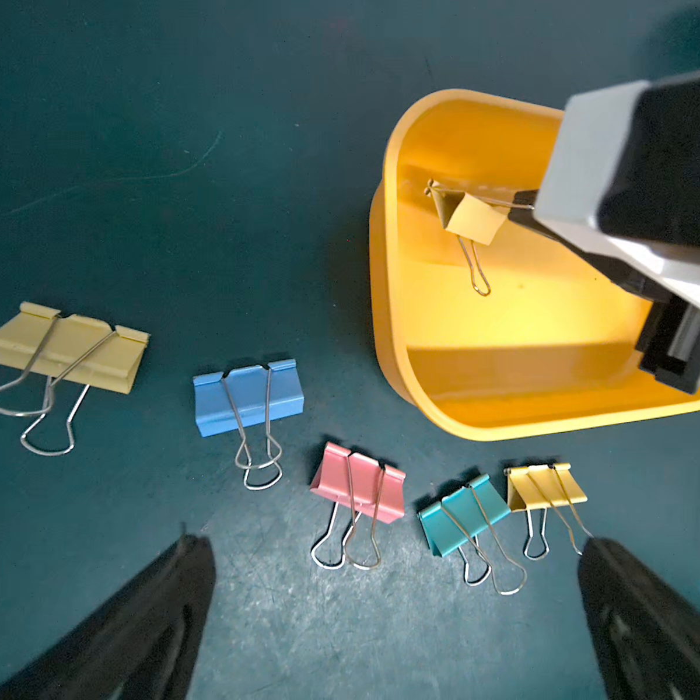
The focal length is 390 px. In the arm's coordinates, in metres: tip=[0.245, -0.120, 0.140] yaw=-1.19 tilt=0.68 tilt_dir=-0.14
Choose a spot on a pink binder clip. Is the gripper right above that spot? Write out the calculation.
Pink binder clip: at (362, 485)
Going straight down, the gripper lands at: (308, 462)
Offset right in the image ≈ 0.028 m
Offset up in the image ≈ -0.011 m
Image right, in the arm's axes = (cos(yaw), sin(yaw)) = (cos(-1.19), sin(-1.19)) = (0.372, -0.928)
Image up, in the arm's axes = (-sin(yaw), cos(yaw)) = (0.928, 0.372)
Move = offset right × image right + offset up × image up = 0.028 × (0.372, -0.928) + (-0.011) × (0.928, 0.372) = (0.000, -0.030) m
New position = tip + move = (0.245, -0.120) + (0.000, -0.030) = (0.245, -0.150) m
Distance to move = √(0.000² + (-0.030)²) = 0.030 m
Lined up (within 0.02 m)? 0.030 ≥ 0.02, so no
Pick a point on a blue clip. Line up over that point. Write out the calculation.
Blue clip: at (245, 380)
Going straight down, the gripper lands at: (308, 462)
Offset right in the image ≈ -0.035 m
Offset up in the image ≈ 0.043 m
Image right, in the arm's axes = (cos(yaw), sin(yaw)) = (cos(-1.19), sin(-1.19)) = (0.372, -0.928)
Image up, in the arm's axes = (-sin(yaw), cos(yaw)) = (0.928, 0.372)
Move = offset right × image right + offset up × image up = -0.035 × (0.372, -0.928) + 0.043 × (0.928, 0.372) = (0.027, 0.048) m
New position = tip + move = (0.245, -0.120) + (0.027, 0.048) = (0.272, -0.072) m
Distance to move = √(0.027² + 0.048²) = 0.055 m
Lined up already (within 0.02 m)? 0.055 ≥ 0.02, so no
